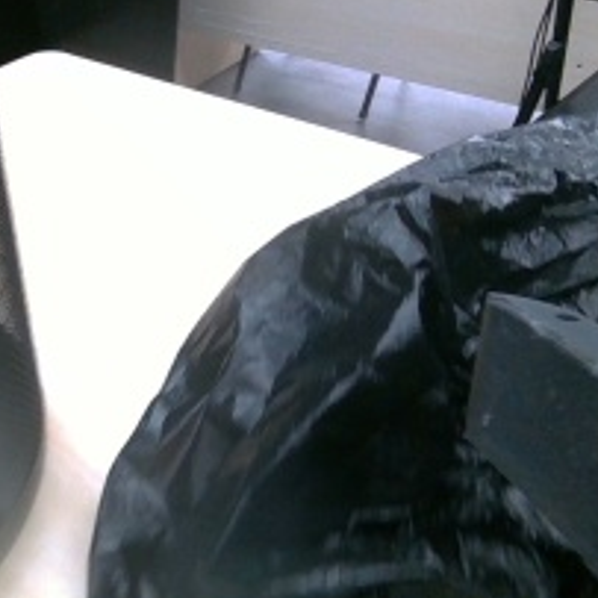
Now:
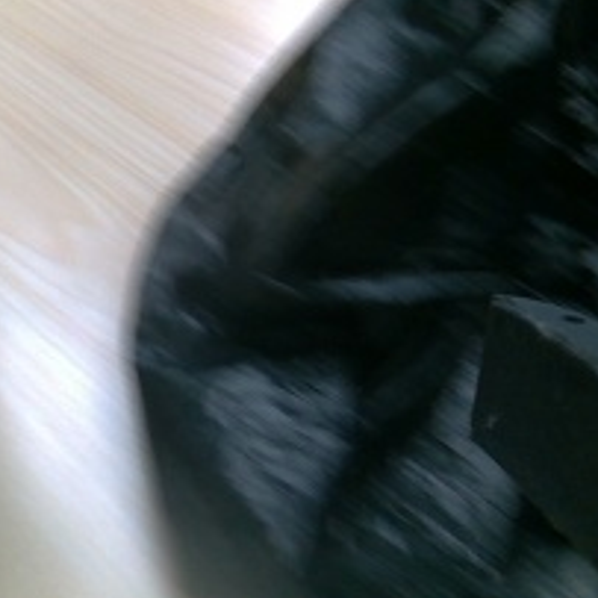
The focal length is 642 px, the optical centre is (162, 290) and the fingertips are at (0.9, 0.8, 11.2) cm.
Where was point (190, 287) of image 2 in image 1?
[136, 556]
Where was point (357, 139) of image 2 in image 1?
[277, 411]
